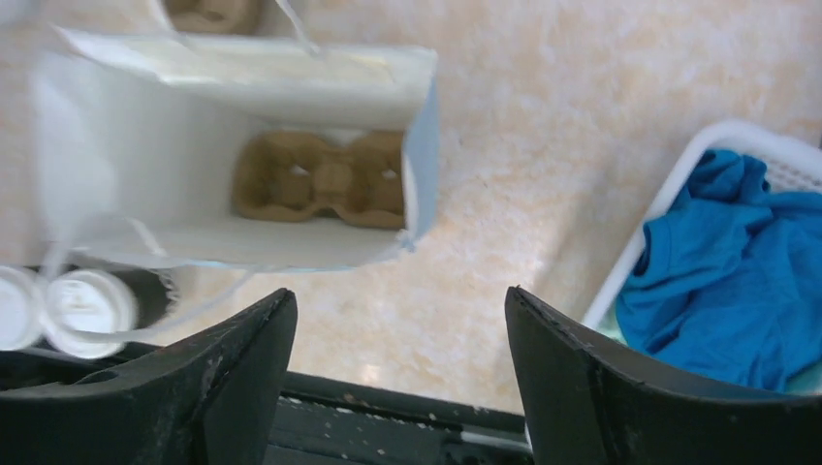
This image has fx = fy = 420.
<question>Report fingertip-to-lidded cups @ (85, 304) range. [centimeters] Just the number.</question>
<answer>41.2</answer>
